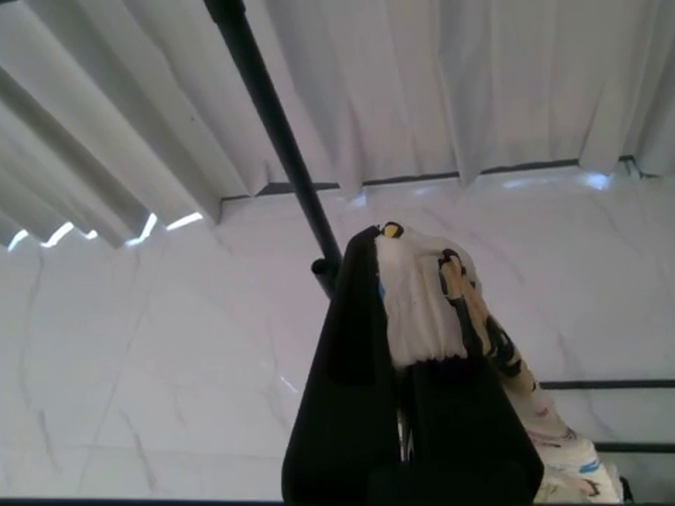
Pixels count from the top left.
The point at (169, 435) appears at a camera distance of 4.3 feet.
The z-distance from the camera to the point at (14, 148) is 4.9 feet.
The scene depth at the point at (377, 120) is 4.7 feet.
The point at (290, 359) lies at roughly 4.4 feet from the camera.
The point at (41, 173) is at a depth of 5.1 feet.
The distance from the point at (169, 435) to the point at (191, 342) is 0.9 feet.
